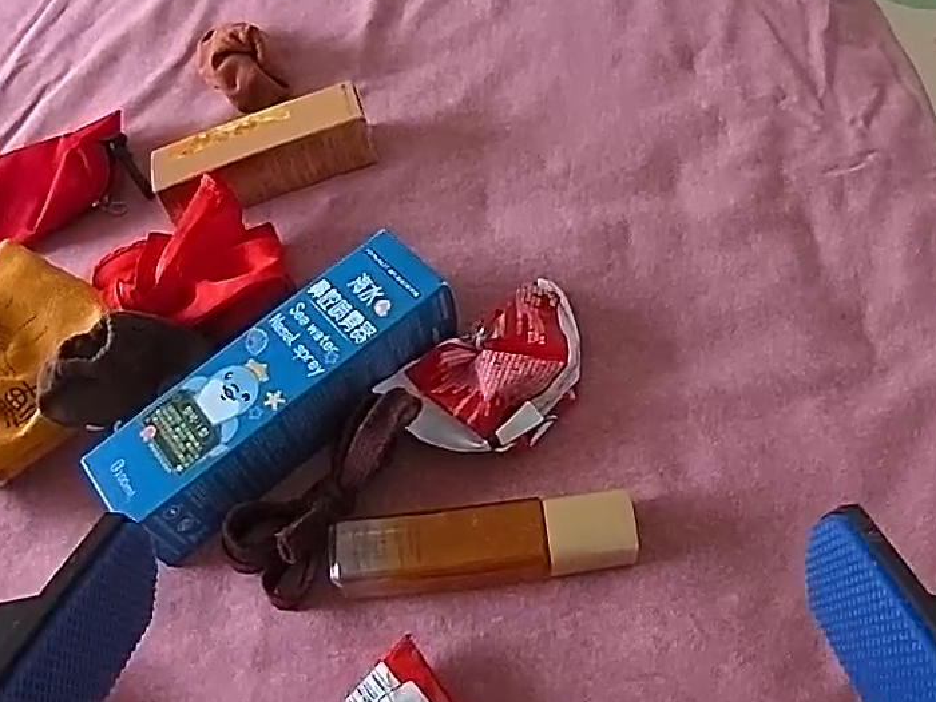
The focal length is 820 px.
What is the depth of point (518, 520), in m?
0.310
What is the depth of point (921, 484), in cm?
32.5
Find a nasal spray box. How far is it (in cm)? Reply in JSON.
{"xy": [280, 388], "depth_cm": 33.1}
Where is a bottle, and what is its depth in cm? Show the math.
Location: (524, 538)
Opposite edges: (330, 564), (636, 527)
Size in pixels = sqrt((636 - 330)^2 + (564 - 527)^2) = 308 px
Real size ≈ 12.0 cm
Depth = focal length * real size / size in pixels = 820 * 12.0 / 308 = 31.9 cm
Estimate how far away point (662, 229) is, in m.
0.421
